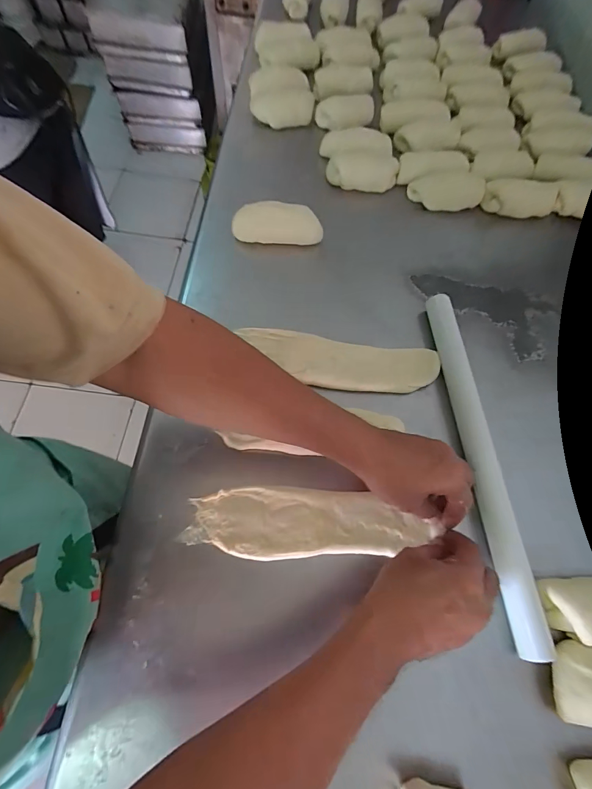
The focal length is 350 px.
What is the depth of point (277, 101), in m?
0.626
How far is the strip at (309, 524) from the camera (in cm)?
37.3
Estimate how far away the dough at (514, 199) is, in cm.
58.4
